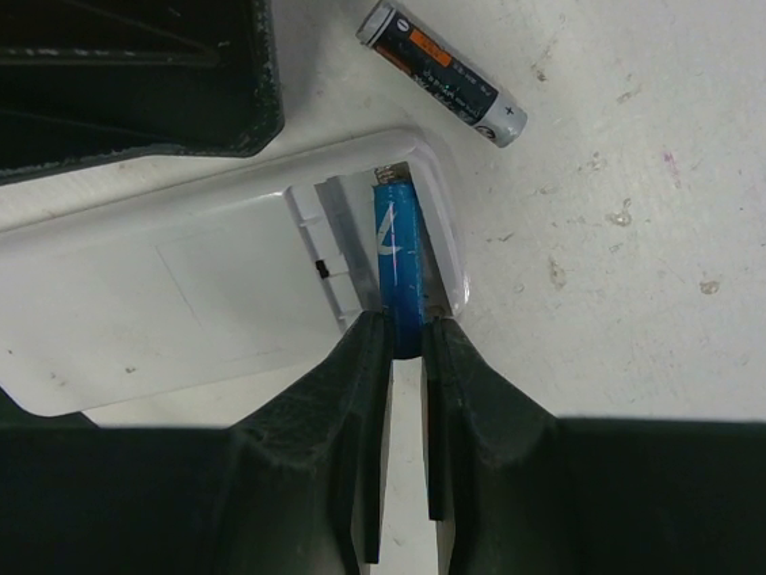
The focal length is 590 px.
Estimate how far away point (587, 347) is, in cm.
17.8
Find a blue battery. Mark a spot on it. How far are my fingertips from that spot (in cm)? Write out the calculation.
Where the fingertips would meet: pixel (406, 321), depth ≈ 14.9 cm
Blue battery: pixel (396, 202), depth ≈ 13.5 cm
Ahead = object depth − fingertip depth = 13.5 − 14.9 = -1.4 cm
Right of the fingertips ≈ -0.2 cm
Down from the fingertips ≈ -2.9 cm
Straight-line distance = √(ahead² + right² + down²) = √((-1.4)² + (-0.2)² + (-2.9)²) = 3.2 cm
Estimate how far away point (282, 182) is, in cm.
13.5
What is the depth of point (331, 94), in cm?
13.7
